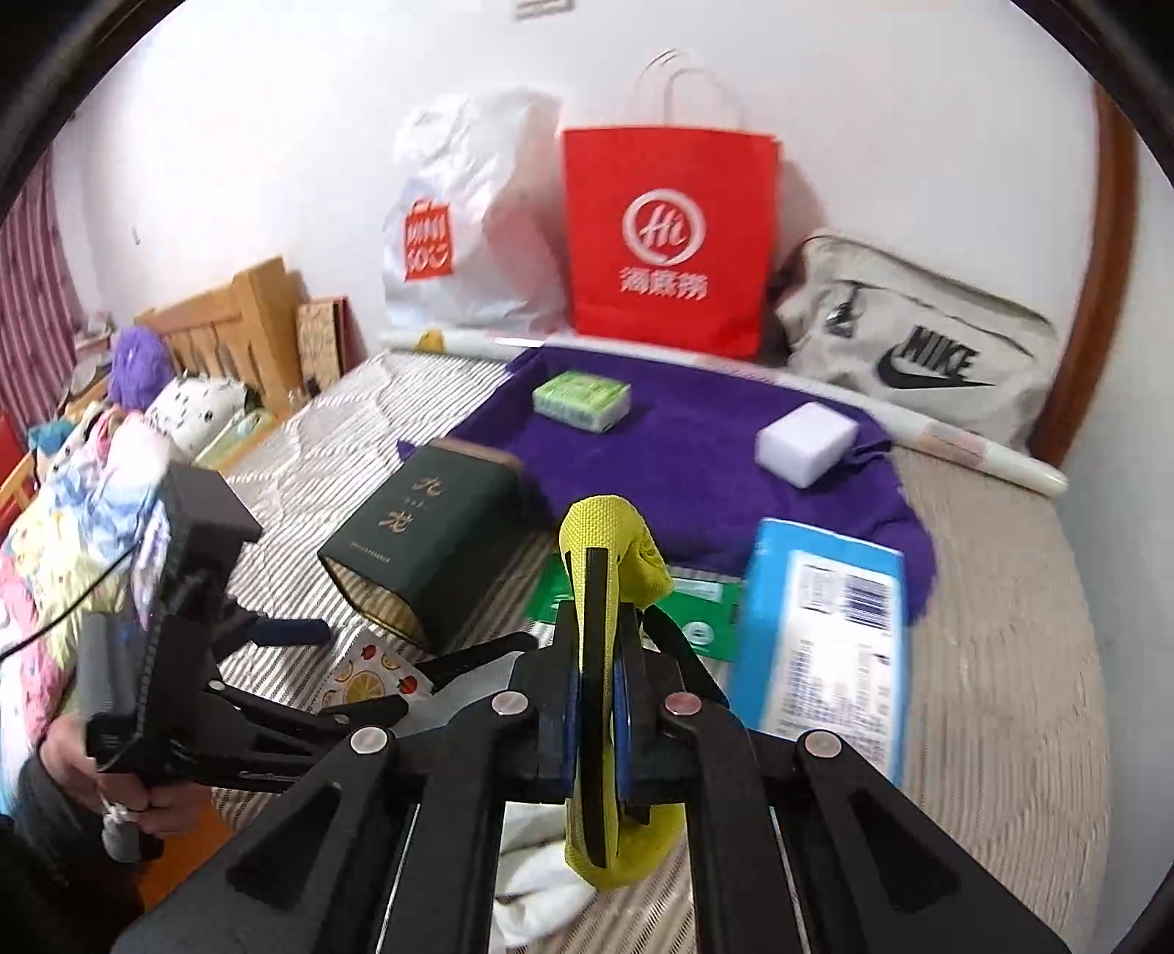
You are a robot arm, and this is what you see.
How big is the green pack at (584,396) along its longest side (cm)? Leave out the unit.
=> 8.8
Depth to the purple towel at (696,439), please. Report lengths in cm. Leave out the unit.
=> 38.5
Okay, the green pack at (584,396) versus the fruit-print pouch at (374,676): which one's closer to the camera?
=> fruit-print pouch
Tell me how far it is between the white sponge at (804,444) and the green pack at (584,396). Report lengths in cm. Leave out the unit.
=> 18.9
